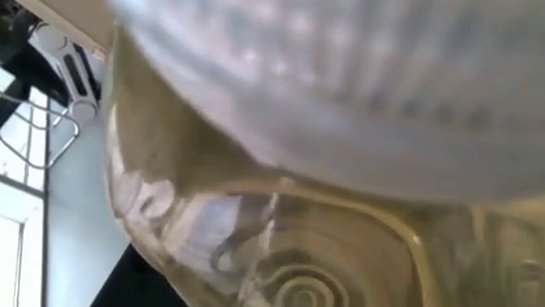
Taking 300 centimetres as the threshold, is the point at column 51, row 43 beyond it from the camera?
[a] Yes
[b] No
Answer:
[b]
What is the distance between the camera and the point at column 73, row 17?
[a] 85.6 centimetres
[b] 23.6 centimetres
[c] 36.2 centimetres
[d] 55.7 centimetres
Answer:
[d]
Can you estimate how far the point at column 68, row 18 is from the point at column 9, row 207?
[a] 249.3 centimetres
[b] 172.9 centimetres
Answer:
[a]
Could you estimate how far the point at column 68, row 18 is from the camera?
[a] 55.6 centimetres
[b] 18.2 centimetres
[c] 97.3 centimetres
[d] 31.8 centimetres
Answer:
[a]
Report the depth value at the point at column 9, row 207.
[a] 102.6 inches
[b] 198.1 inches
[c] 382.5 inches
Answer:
[a]
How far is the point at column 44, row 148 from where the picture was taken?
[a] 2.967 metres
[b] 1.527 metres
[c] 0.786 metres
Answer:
[a]
